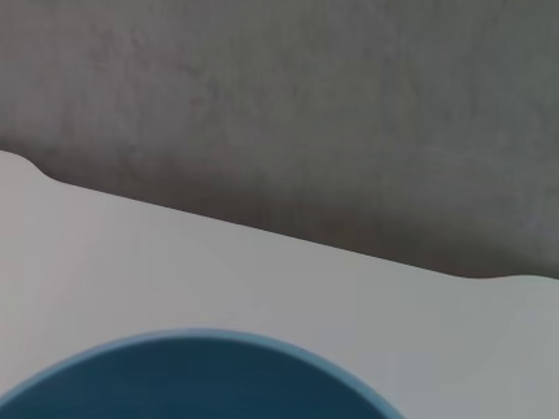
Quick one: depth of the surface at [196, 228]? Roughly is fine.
0.56 meters
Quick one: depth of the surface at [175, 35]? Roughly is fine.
0.55 meters
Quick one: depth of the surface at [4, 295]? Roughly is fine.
0.49 meters
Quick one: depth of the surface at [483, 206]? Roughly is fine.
0.55 meters
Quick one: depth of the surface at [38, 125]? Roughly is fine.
0.63 meters
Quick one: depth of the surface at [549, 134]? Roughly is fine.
0.51 meters
